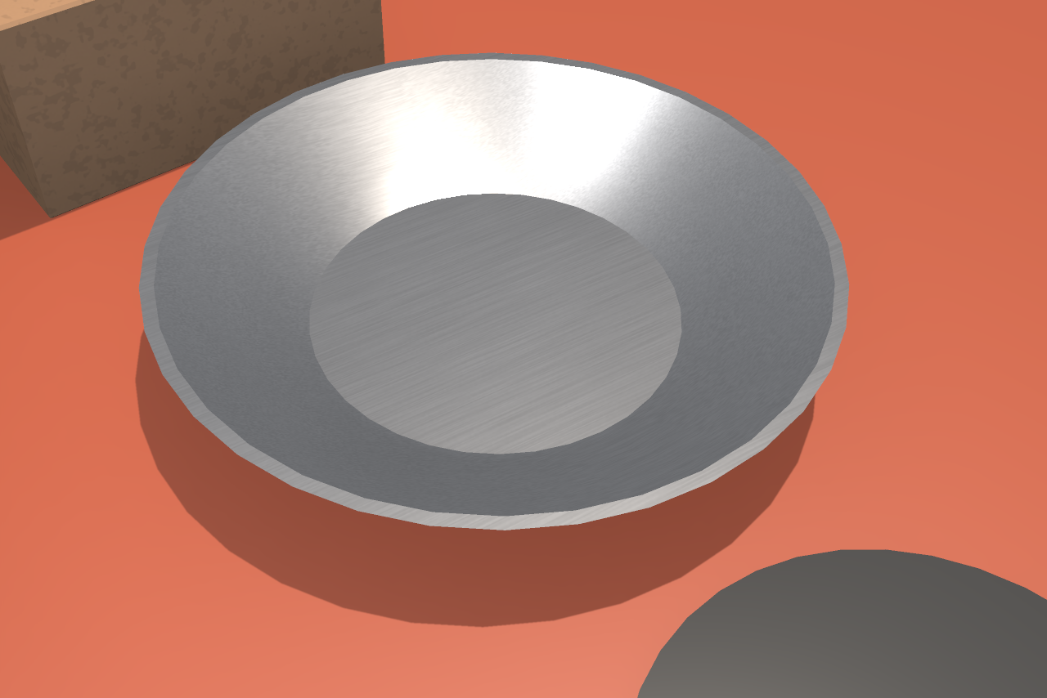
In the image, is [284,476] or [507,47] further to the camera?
[507,47]

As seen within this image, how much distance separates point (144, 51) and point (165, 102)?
0.016 m

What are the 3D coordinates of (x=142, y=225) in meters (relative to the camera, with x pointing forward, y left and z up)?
(0.307, 0.094, 0.030)

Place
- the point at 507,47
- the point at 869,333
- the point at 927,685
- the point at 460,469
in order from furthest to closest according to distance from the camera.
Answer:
the point at 507,47 > the point at 869,333 > the point at 460,469 > the point at 927,685

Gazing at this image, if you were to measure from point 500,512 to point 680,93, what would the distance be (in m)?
0.137

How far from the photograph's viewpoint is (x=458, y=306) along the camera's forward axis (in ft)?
0.930

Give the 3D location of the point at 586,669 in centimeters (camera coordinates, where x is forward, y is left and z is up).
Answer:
(22.4, -1.1, -5.8)

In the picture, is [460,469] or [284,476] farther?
[460,469]

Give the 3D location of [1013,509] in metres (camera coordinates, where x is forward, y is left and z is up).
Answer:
(0.252, -0.099, -0.033)

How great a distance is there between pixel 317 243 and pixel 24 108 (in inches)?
2.86

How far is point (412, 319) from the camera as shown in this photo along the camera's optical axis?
0.919 ft

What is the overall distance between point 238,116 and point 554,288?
10.1 centimetres

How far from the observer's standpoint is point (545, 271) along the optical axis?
0.960 ft

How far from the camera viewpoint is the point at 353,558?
24.0 centimetres

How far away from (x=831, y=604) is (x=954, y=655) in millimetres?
23

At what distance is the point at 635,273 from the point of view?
0.293 metres

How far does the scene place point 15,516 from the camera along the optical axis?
0.245 meters

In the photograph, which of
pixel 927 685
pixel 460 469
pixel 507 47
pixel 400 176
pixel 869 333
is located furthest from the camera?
pixel 507 47

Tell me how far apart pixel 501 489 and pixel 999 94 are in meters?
0.210

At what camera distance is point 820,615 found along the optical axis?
22.9 cm

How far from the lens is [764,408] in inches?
9.52

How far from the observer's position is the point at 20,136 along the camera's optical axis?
0.956ft
